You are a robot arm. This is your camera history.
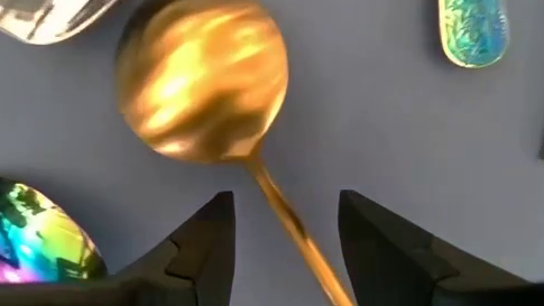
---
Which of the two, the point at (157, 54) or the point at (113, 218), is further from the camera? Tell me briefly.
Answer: Looks like the point at (113, 218).
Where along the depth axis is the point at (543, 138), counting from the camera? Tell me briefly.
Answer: Depth: 12.6 centimeters.
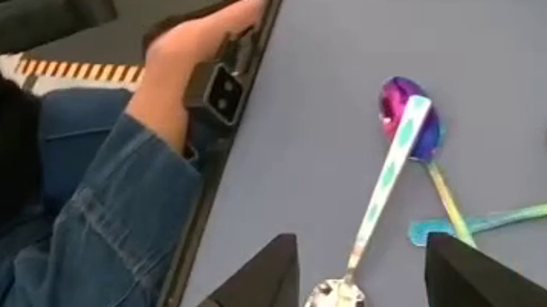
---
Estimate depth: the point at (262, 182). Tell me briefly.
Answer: I'd estimate 42.1 centimeters.
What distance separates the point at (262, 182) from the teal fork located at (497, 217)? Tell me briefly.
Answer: Somewhere around 19.0 centimeters.
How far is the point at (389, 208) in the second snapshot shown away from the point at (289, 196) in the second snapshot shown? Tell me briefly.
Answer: Just about 8.4 centimeters.
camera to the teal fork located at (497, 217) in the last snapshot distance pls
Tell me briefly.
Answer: The depth is 32.2 centimeters.
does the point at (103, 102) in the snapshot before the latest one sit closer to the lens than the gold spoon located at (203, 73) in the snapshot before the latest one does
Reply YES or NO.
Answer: NO
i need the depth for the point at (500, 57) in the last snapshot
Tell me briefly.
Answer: 37.7 centimeters or so.
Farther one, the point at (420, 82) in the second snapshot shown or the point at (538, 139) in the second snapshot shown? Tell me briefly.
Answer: The point at (420, 82) in the second snapshot shown is farther.
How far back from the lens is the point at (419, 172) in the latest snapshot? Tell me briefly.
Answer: Looks like 36.4 centimeters.
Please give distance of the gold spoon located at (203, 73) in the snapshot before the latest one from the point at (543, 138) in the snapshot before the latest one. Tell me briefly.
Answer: approx 11.4 centimeters
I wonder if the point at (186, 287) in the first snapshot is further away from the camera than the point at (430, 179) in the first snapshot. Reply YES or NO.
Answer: NO
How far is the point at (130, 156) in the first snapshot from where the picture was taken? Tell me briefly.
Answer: Around 11.6 centimeters.
